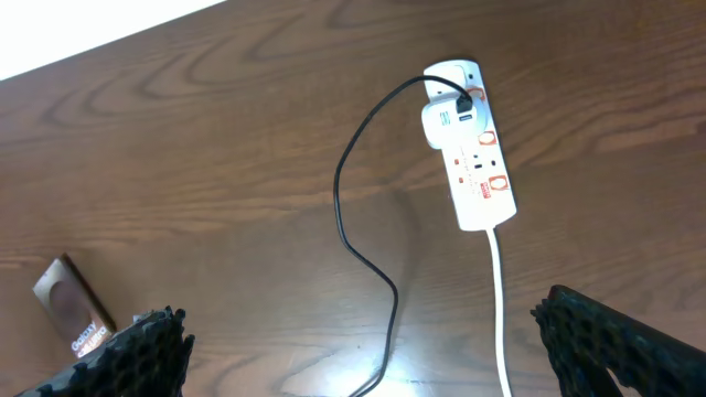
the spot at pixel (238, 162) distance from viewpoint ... 518 mm.
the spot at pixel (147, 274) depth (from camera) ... 534 mm.
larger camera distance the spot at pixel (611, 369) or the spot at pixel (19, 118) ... The spot at pixel (19, 118).
